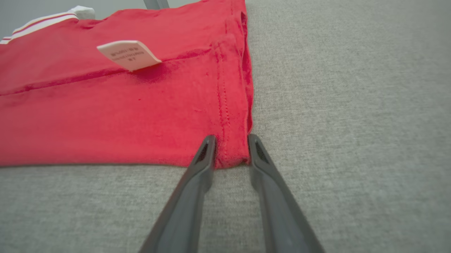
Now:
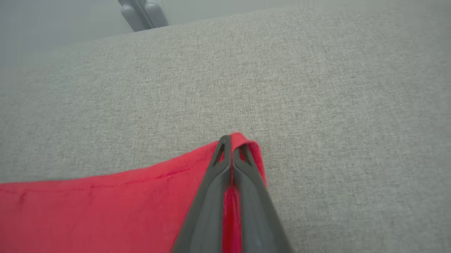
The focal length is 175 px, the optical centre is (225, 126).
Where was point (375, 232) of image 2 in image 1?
[342, 57]
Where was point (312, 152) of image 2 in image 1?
[290, 28]
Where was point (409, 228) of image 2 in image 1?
[373, 56]
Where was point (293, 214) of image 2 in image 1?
[275, 51]
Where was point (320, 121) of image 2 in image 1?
[296, 17]
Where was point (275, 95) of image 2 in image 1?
[264, 11]
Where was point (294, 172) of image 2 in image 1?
[277, 36]
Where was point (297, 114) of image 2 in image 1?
[279, 16]
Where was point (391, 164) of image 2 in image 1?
[351, 30]
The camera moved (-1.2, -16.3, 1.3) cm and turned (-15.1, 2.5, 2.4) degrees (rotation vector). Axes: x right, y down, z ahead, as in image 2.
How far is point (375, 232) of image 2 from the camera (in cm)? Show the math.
In image 1: (342, 57)
Lens distortion: too large to triangulate
Depth ≈ 10.9 cm
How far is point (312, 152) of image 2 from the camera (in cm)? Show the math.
In image 1: (290, 28)
Lens distortion: small
Without the rotation = (290, 28) rotated by (15.1, -2.5, -2.4) degrees = (289, -46)
Shift in y = -46 − 152 = -198 px
Pixels from centre = -46 − 126 = -172 px
Depth = (focal length × move down − pixels from centre × move ahead) ÷ shift = (175 × (-16.3) − (-172) × 1.3) ÷ (-198) = (-2852.5 − (-223.6)) ÷ (-198) = -2628.9 ÷ (-198) = 13.3 cm
